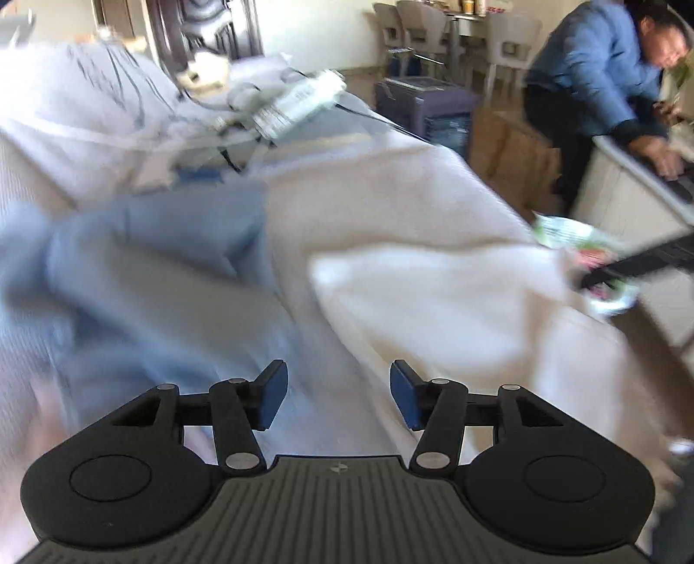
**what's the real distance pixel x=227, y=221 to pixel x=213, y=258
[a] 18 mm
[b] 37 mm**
[b] 37 mm

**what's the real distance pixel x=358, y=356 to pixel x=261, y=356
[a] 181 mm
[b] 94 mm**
[b] 94 mm

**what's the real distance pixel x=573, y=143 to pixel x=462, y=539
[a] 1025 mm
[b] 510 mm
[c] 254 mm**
[a] 1025 mm

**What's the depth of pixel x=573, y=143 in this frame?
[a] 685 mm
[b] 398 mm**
[a] 685 mm

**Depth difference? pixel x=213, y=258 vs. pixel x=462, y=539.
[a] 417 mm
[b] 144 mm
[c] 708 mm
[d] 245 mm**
[d] 245 mm

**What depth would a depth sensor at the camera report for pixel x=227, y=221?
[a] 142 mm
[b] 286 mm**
[b] 286 mm

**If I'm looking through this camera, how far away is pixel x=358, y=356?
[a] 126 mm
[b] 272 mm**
[b] 272 mm

